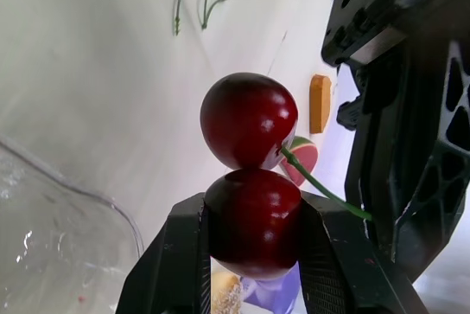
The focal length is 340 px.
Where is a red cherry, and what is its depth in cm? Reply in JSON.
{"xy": [249, 113], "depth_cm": 9.2}
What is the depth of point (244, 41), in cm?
36.3
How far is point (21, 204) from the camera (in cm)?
17.3
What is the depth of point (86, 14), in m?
0.190
